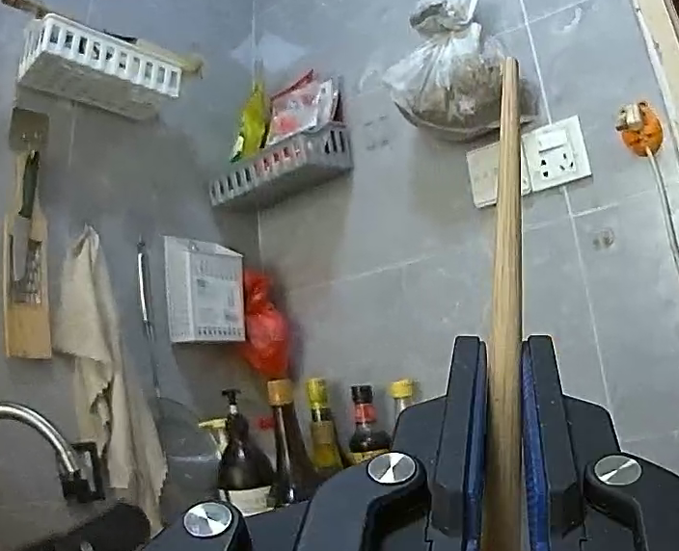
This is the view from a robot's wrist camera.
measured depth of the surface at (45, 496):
701 mm
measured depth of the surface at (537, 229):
746 mm
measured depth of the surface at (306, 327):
1017 mm
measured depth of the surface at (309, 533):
74 mm
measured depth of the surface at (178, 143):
1005 mm
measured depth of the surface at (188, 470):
865 mm
